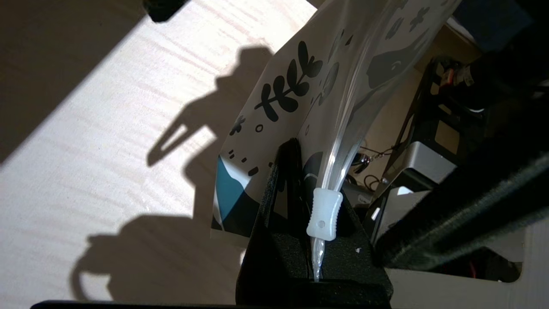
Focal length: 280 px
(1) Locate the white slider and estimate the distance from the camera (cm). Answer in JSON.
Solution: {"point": [324, 213], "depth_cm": 8}
